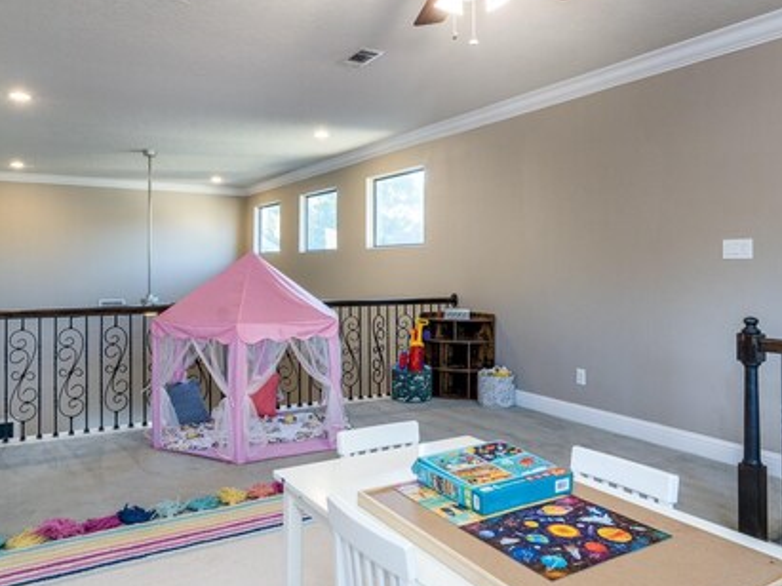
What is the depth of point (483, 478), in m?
1.469
